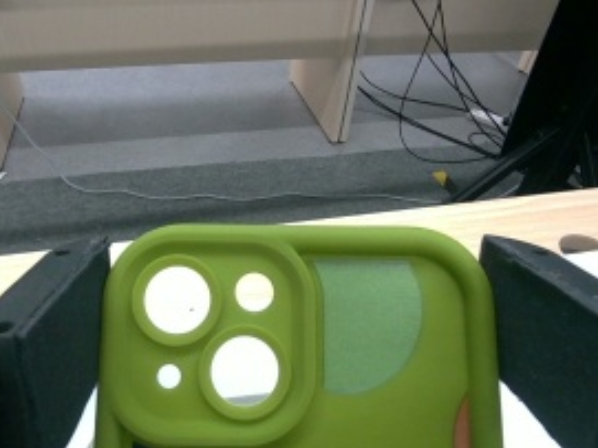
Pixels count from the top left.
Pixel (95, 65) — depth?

Roughly 142.9 centimetres

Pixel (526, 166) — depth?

Roughly 143.3 centimetres

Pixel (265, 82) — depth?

Roughly 214.1 centimetres

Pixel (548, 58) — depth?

Roughly 124.9 centimetres

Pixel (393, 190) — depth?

Roughly 160.1 centimetres

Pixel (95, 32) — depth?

Roughly 136.0 centimetres

